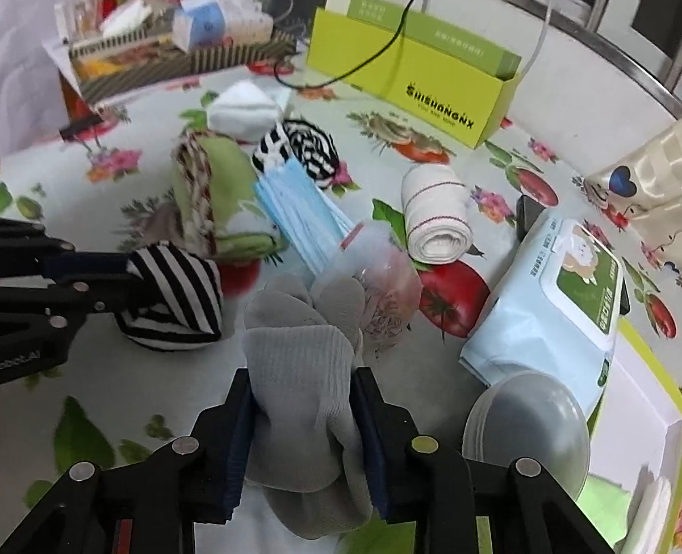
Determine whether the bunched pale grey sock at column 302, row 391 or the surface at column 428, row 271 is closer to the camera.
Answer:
bunched pale grey sock at column 302, row 391
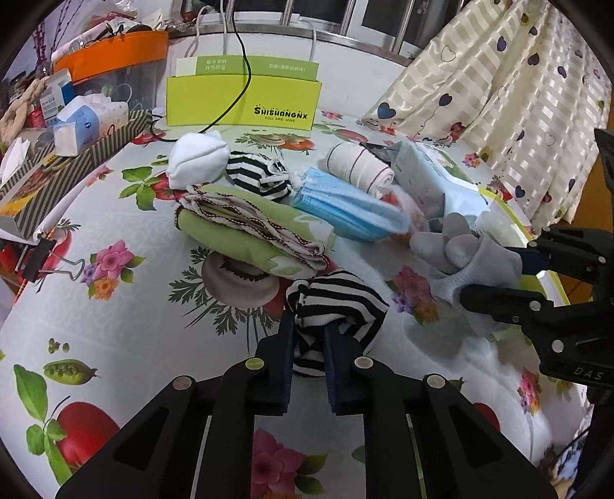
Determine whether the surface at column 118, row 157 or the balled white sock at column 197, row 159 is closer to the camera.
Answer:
balled white sock at column 197, row 159
